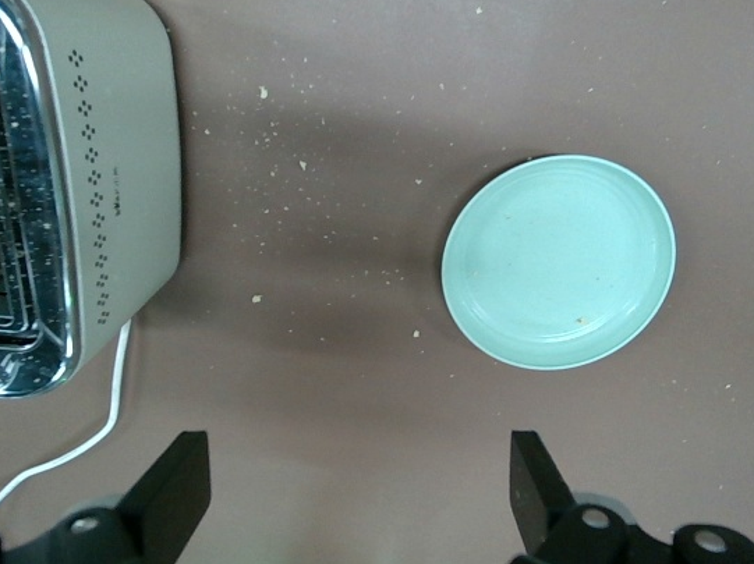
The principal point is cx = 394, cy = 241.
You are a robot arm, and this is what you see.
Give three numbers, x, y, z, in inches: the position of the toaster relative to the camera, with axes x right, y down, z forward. (-6.8, -2.3, 11.0)
